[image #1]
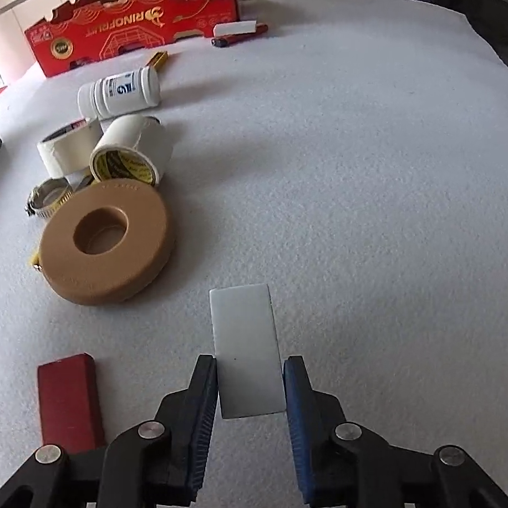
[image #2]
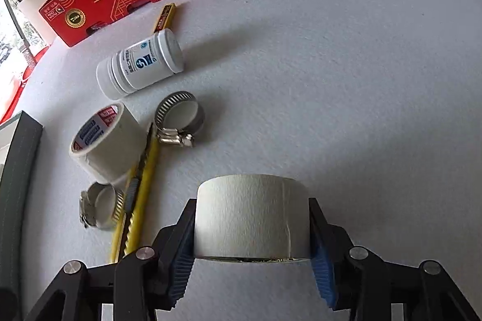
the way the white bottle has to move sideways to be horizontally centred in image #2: right.
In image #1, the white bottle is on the left.
